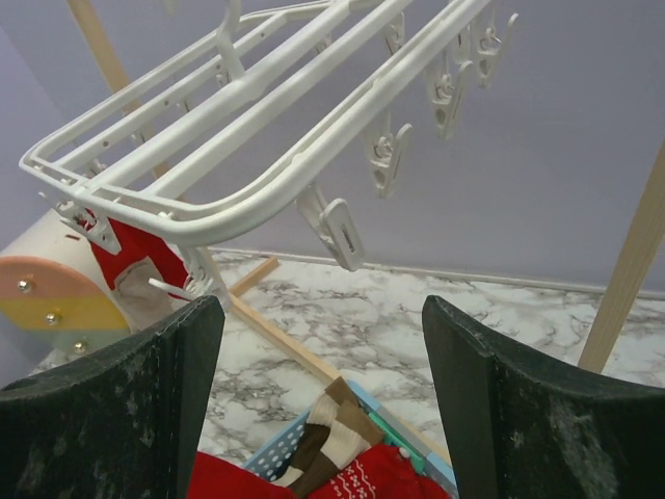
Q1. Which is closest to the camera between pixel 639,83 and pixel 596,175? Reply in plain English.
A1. The closer one is pixel 639,83.

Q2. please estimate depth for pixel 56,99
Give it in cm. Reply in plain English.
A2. It's roughly 79.8 centimeters from the lens.

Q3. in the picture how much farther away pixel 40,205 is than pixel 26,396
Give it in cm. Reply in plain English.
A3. Around 73.8 centimeters deeper.

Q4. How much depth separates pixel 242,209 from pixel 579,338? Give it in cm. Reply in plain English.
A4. Looks like 43.3 centimeters.

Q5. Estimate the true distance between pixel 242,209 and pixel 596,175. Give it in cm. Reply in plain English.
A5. Best guess: 56.3 centimeters.

